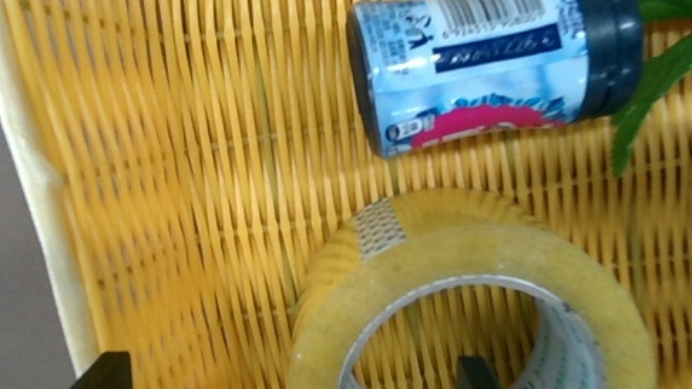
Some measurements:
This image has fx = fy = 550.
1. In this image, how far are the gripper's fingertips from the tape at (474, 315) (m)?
0.081 m
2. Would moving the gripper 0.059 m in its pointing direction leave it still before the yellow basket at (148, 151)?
No
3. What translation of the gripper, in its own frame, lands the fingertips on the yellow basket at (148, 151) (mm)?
Left: 51 mm, up: 62 mm, forward: 26 mm
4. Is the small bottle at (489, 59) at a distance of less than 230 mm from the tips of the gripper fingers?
Yes
